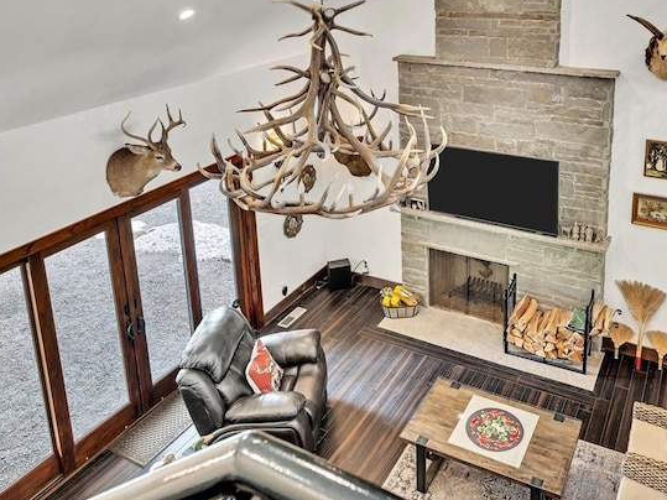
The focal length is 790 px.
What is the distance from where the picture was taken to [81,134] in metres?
6.00

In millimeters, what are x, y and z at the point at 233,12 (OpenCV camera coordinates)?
(-714, -1688, 5580)

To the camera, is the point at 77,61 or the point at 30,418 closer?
the point at 77,61

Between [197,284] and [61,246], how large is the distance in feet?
5.88

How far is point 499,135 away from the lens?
309 inches

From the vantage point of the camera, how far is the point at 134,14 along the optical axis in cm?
451

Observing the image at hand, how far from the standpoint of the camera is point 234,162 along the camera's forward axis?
773 cm

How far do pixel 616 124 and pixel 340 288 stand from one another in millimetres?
3759

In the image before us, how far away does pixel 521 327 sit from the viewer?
26.2 ft

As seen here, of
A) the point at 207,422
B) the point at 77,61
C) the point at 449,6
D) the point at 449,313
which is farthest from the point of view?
the point at 449,313

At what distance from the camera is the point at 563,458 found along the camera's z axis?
582 cm

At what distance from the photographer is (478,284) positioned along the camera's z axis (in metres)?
8.83

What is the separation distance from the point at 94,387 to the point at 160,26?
3379 mm

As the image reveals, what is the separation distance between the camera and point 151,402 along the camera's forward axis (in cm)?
739

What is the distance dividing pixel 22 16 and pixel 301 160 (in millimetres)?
1497

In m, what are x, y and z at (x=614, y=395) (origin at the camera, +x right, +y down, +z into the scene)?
(2.64, 1.36, 7.41)

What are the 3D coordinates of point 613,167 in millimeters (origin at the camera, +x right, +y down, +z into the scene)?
(2620, -771, 7398)

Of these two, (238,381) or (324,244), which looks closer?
(238,381)

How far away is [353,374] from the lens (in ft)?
25.9

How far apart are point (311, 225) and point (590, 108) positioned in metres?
3.46

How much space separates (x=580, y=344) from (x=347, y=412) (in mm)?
2442

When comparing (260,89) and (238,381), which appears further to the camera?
(260,89)

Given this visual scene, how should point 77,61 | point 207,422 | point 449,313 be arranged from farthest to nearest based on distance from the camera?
point 449,313, point 207,422, point 77,61
